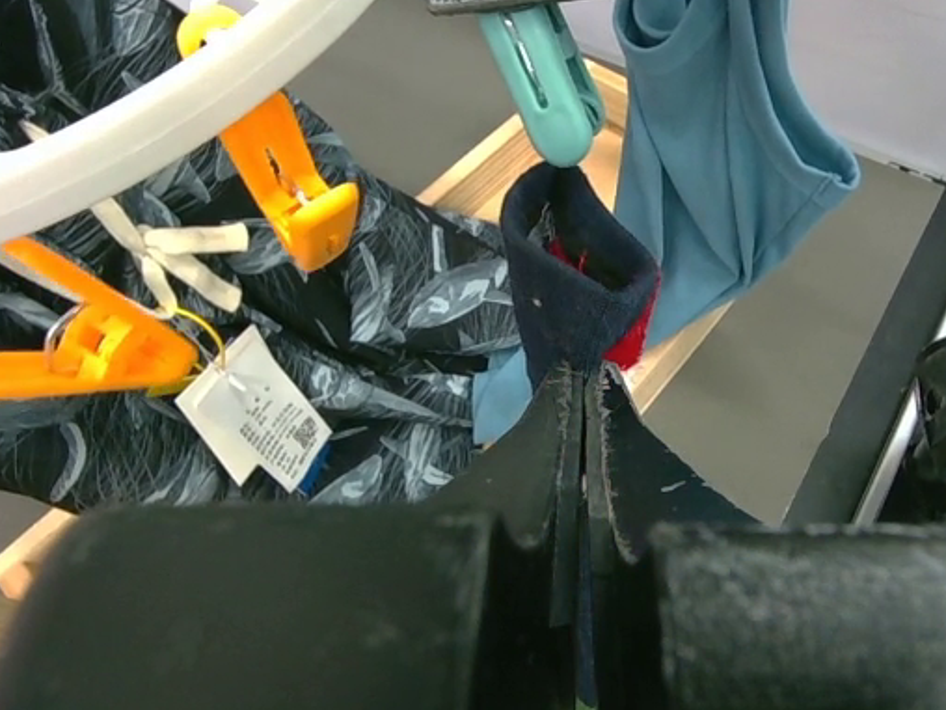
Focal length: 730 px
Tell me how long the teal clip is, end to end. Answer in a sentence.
The object referred to as the teal clip is roughly 3.4 centimetres long.
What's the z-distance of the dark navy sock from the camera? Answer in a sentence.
Seen from the camera, the dark navy sock lies at a depth of 14.5 centimetres.
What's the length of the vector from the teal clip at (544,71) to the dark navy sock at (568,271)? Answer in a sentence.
The 3D distance between the teal clip and the dark navy sock comes to 4.4 centimetres.
